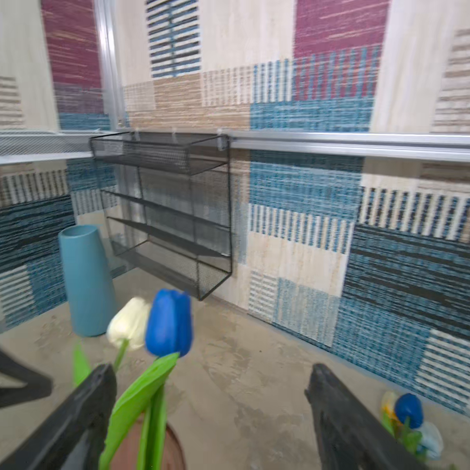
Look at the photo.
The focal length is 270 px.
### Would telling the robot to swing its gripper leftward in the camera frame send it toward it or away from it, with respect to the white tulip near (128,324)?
toward it

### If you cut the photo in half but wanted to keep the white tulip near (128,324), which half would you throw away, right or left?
right

